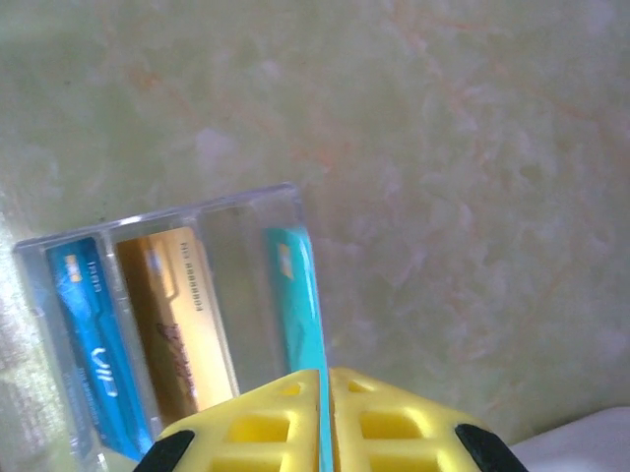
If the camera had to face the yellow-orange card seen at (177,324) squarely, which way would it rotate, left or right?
left

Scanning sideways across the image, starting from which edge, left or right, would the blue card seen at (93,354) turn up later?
right

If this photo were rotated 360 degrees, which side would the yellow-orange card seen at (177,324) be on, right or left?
left

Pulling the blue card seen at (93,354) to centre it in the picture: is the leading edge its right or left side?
right

